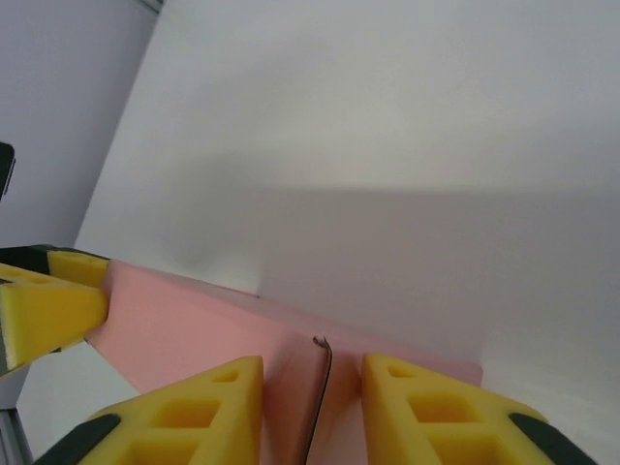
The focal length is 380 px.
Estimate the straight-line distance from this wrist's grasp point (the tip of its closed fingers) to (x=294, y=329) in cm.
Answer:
1.2

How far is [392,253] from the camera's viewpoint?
19.4 centimetres

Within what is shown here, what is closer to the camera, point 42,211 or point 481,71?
point 481,71

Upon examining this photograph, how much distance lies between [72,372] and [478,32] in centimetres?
50.3

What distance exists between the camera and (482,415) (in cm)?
6.4

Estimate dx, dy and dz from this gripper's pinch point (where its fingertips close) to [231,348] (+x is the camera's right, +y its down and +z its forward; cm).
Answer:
(-2.5, -0.1, 1.8)

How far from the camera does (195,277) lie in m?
0.31

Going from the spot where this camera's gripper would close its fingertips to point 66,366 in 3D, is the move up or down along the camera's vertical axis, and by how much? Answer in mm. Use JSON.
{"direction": "down", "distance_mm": 123}

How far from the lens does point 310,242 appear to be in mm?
236

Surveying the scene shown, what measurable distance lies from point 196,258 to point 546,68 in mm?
272

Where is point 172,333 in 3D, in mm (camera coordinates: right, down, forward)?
(-51, 37, 137)

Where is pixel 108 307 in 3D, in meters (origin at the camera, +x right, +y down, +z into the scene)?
(-0.101, 0.038, 0.187)

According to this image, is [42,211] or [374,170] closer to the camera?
[374,170]

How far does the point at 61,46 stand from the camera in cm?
55.4

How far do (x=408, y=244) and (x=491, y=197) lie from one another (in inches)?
1.74

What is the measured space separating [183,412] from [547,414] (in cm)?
12.8

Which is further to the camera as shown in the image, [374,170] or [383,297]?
[374,170]

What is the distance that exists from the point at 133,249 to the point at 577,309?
0.40 m

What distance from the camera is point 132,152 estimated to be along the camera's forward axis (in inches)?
19.72

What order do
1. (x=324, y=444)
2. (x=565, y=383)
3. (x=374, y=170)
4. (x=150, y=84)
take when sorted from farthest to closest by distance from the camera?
(x=150, y=84), (x=374, y=170), (x=565, y=383), (x=324, y=444)

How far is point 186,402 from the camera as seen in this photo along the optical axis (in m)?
0.07

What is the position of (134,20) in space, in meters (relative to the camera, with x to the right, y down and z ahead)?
(-0.292, -0.347, 0.615)

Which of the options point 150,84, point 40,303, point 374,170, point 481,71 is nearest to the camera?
point 40,303

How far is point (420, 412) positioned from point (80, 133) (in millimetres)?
666

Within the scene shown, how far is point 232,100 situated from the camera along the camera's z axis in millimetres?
356

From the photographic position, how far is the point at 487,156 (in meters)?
0.18

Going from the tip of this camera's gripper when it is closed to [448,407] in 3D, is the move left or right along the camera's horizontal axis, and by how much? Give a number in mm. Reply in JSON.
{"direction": "right", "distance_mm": 25}
